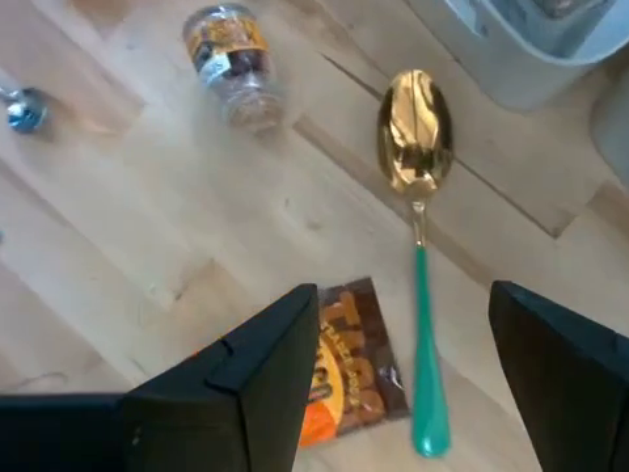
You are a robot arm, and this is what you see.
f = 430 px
Vertical direction of the green handle at (431, 428) from the spoon at (414, 117) in the frame: down
Increasing the gripper's distance from the spoon at (414, 117) requires a lateral move to the left.
From the green handle at (431, 428), the jaws are off to the left as seen in the photo.
